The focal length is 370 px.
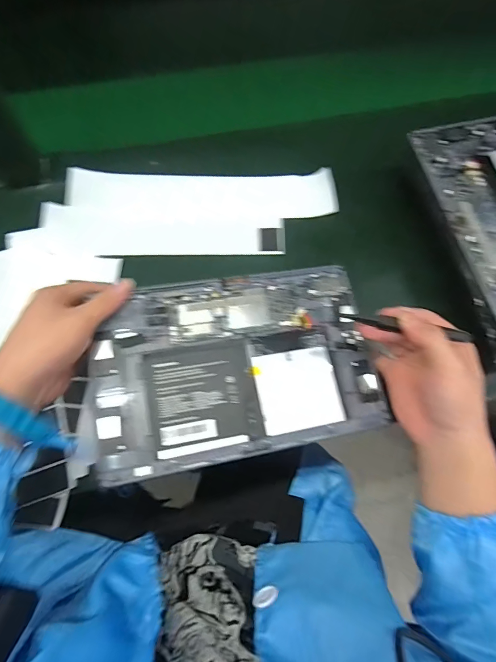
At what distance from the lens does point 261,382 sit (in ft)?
1.10

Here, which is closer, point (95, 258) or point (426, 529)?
point (426, 529)

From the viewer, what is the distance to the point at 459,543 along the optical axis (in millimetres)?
287

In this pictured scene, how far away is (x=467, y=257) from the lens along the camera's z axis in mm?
359

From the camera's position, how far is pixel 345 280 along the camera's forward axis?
38.0cm

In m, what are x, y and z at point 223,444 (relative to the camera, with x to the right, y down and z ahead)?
(-0.021, 0.097, 0.313)

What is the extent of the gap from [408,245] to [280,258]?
0.479ft

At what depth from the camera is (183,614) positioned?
0.29 meters

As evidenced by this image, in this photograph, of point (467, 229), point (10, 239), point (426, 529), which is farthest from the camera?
point (10, 239)

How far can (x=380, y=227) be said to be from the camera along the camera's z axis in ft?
1.41

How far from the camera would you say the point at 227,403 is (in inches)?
12.75

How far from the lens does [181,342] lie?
336 millimetres

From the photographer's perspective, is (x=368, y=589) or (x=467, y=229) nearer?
(x=368, y=589)

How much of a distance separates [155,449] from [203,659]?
0.14 m

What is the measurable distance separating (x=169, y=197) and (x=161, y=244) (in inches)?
2.39

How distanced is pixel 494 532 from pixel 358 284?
0.26m

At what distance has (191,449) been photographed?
30.9 cm

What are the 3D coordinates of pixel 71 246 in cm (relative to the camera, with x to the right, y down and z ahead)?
(-19.7, -9.4, 40.9)

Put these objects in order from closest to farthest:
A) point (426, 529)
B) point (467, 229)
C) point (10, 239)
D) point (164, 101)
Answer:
point (426, 529) < point (467, 229) < point (10, 239) < point (164, 101)

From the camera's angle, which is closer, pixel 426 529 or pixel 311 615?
pixel 311 615

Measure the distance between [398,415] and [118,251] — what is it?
336mm

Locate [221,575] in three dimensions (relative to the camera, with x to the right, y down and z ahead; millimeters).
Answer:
(-26, 237, 356)

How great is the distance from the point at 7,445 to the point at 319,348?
0.27 meters
